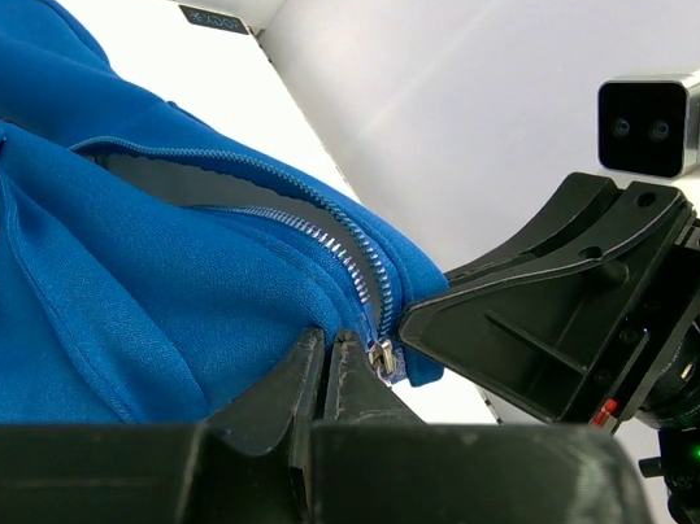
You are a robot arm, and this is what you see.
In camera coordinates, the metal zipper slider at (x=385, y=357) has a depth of 6 in.
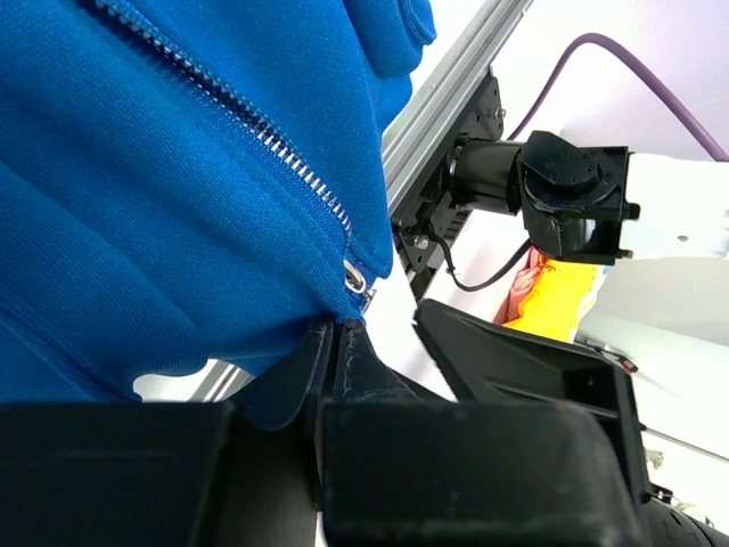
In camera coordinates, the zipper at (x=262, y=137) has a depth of 5 in.
